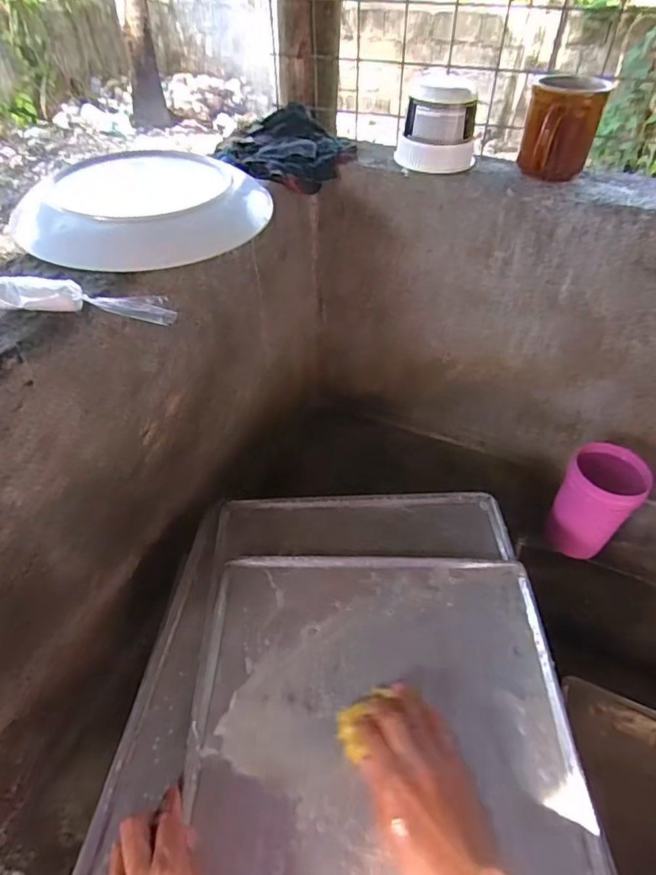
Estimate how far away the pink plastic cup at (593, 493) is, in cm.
65.7
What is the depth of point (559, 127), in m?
0.508
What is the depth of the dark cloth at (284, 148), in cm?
63.4
